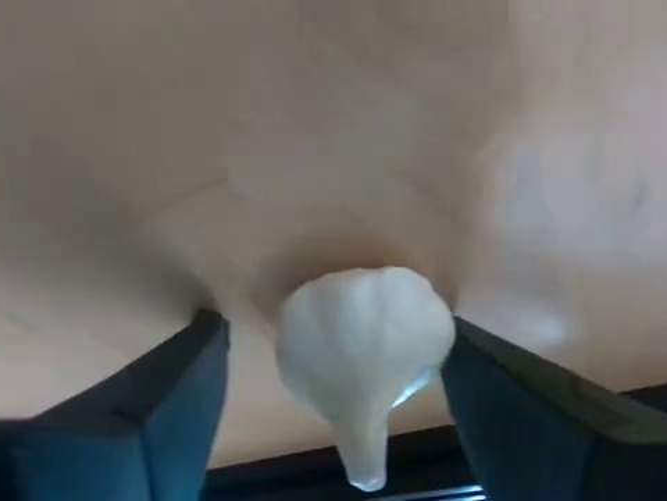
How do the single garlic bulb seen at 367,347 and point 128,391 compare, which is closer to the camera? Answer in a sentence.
The nearer to the camera, of the single garlic bulb seen at 367,347 and point 128,391, is point 128,391.
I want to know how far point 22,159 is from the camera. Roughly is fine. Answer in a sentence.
From the viewpoint of this photo, point 22,159 is 7 cm away.
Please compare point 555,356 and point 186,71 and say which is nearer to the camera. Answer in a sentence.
Of the two, point 555,356 and point 186,71, the one nearest the camera is point 186,71.
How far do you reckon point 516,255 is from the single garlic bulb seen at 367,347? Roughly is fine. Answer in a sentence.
The segment joining point 516,255 and the single garlic bulb seen at 367,347 has a length of 4 cm.
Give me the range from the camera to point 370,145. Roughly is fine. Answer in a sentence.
From the viewpoint of this photo, point 370,145 is 7 cm away.
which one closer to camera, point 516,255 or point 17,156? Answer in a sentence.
Of point 17,156 and point 516,255, the one nearer the lens is point 17,156.
